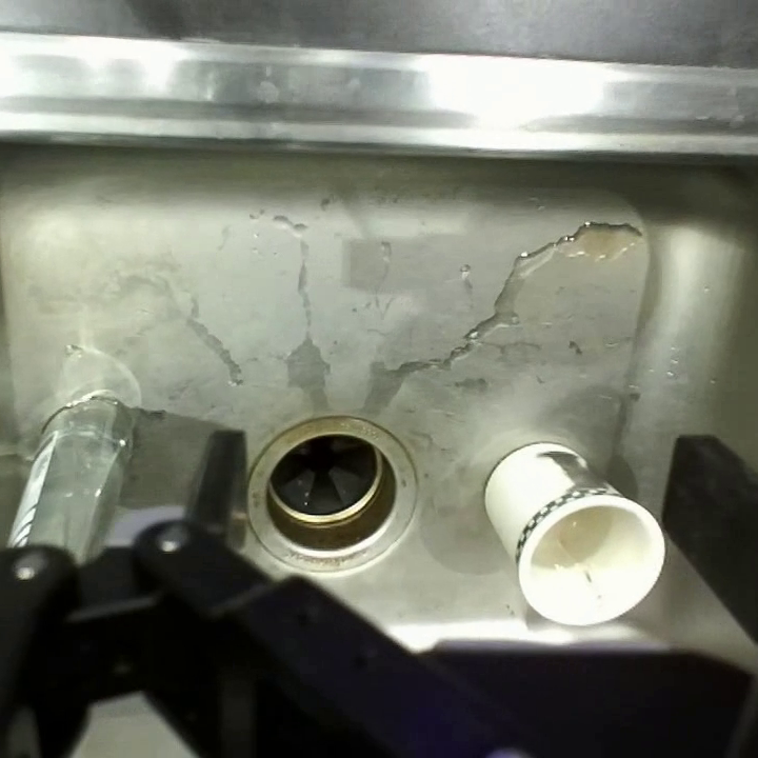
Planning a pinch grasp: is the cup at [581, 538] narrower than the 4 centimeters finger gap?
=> No
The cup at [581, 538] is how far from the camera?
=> The cup at [581, 538] sits about 18.9 inches away.
